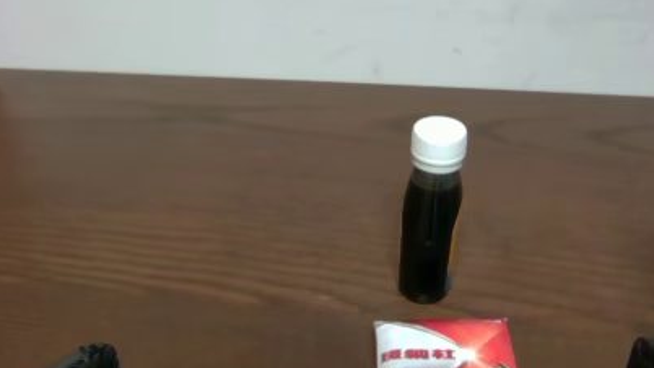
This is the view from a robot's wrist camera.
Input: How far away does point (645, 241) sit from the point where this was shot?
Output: I'd say 36.5 cm.
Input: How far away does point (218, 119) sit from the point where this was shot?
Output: I'd say 55.6 cm.
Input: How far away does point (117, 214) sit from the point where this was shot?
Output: I'd say 42.5 cm.
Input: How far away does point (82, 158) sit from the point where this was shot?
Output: I'd say 49.9 cm.
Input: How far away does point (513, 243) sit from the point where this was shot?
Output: I'd say 37.1 cm.
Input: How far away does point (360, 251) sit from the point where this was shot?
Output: I'd say 37.4 cm.
